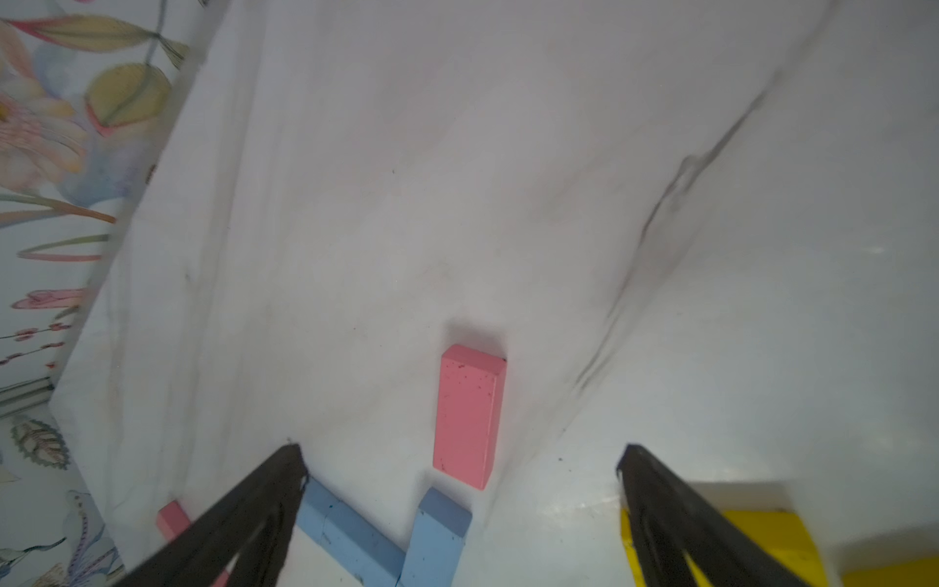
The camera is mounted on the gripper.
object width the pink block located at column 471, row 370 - 31mm
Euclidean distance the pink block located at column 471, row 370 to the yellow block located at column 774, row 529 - 122mm
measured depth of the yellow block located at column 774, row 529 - 118mm
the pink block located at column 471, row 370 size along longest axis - 62mm
